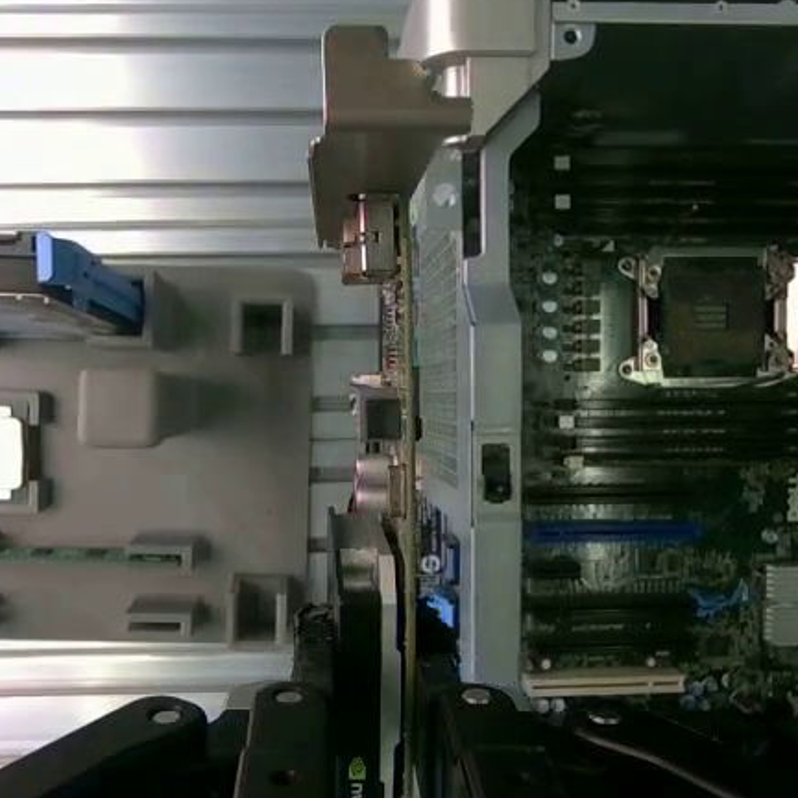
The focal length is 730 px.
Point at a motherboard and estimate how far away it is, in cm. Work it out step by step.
Location: (726, 377)
Edge pixels: (720, 150), (720, 706)
Span in pixels = 706 − 150 = 556 px
Real span ≈ 30.5 cm
Depth = focal length × real span ÷ span in pixels = 730 × 30.5 ÷ 556 = 40.0 cm
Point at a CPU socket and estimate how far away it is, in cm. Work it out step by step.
Location: (710, 322)
Edge pixels: (636, 317), (784, 317)
Span in pixels = 784 − 636 = 148 px
Real span ≈ 8.3 cm
Depth = focal length × real span ÷ span in pixels = 730 × 8.3 ÷ 148 = 40.9 cm
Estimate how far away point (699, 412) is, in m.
0.395
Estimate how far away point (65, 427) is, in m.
0.396
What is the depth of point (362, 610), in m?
0.135
